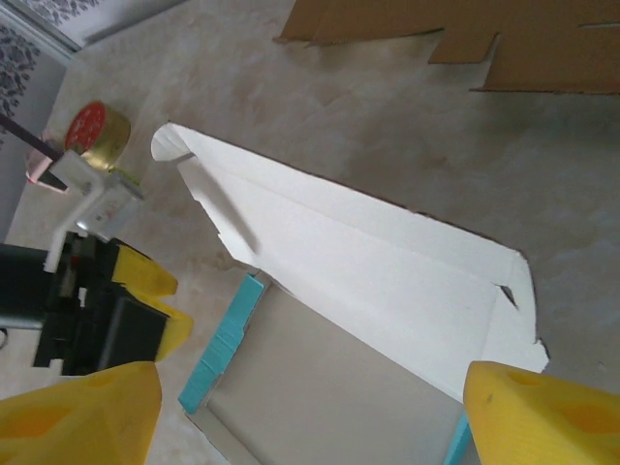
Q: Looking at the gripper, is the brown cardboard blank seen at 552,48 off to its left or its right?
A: Right, judging by the image.
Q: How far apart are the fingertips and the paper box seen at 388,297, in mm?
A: Approximately 119 mm.
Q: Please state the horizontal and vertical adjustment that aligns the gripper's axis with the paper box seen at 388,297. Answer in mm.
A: Move the gripper 42 mm right and 46 mm down.
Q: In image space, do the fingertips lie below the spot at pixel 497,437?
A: No.
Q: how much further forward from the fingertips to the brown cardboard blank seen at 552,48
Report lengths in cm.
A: It's 26.2 cm.
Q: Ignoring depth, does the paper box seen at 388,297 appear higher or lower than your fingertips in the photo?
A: In the photo, the paper box seen at 388,297 appears higher than the fingertips.
